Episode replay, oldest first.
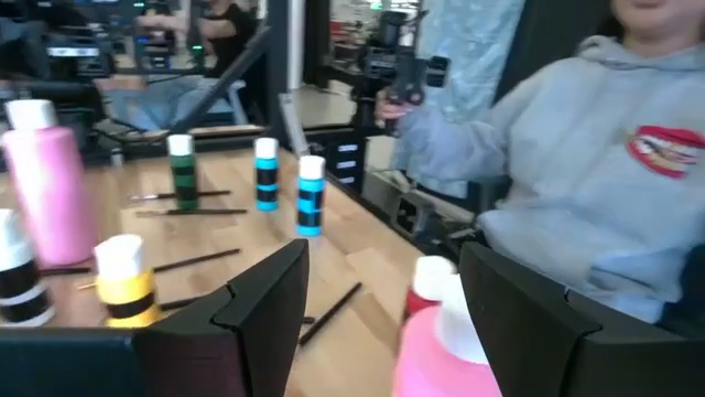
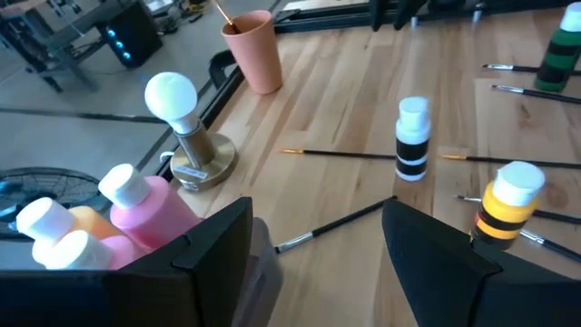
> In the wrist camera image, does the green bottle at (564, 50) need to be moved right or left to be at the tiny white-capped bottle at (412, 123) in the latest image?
Left
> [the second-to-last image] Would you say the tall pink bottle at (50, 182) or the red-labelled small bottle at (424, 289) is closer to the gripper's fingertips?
The red-labelled small bottle
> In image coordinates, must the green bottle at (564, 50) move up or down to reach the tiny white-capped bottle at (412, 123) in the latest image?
Down
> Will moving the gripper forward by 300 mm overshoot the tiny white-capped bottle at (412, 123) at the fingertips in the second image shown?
Yes
